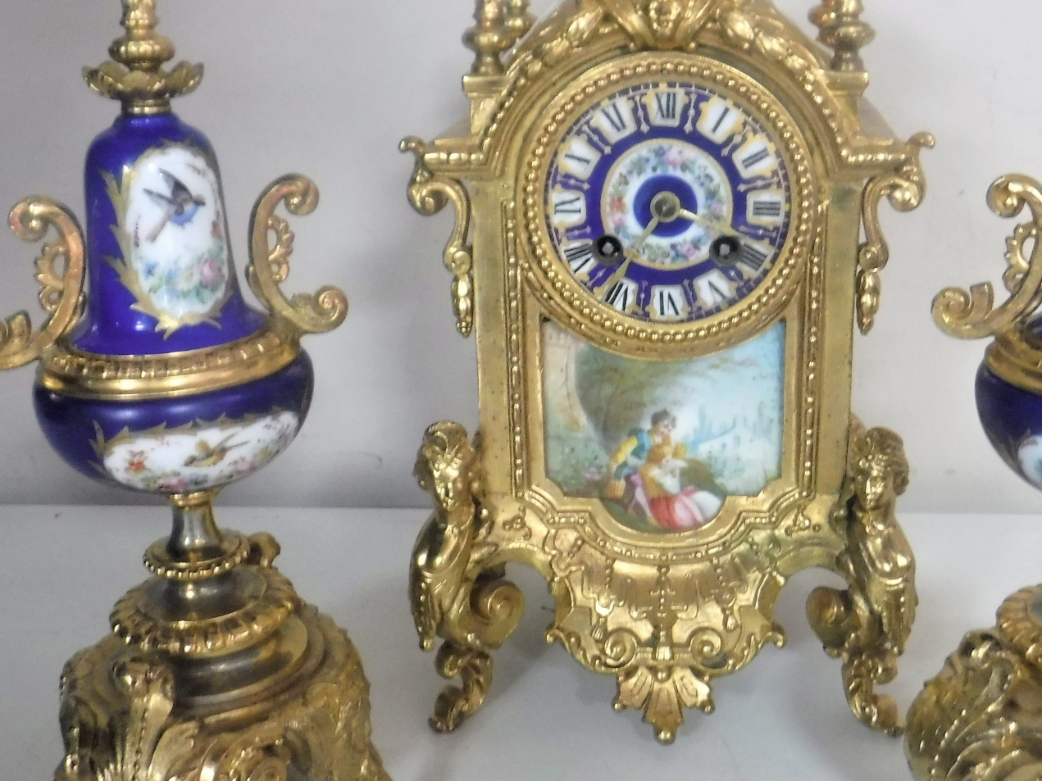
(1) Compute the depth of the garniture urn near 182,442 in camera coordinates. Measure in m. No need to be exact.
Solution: 0.56
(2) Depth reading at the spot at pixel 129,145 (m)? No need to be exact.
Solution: 0.55
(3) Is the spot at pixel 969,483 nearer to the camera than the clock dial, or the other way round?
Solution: clock dial
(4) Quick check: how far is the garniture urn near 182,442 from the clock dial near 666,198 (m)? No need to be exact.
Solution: 0.20
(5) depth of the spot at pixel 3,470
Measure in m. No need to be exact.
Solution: 0.86
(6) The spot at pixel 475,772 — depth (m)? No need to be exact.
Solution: 0.63
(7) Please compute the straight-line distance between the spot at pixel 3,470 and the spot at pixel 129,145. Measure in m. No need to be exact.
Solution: 0.38
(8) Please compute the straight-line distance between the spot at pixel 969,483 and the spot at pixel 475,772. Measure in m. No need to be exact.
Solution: 0.35
